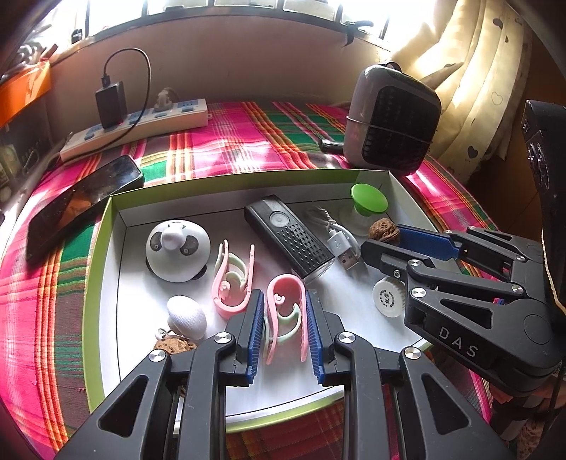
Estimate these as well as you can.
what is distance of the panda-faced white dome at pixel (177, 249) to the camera approx. 4.7 in
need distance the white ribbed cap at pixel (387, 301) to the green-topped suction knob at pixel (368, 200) approx. 3.0 in
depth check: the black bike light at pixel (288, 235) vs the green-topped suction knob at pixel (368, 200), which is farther the green-topped suction knob
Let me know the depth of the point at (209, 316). approx. 4.6 in
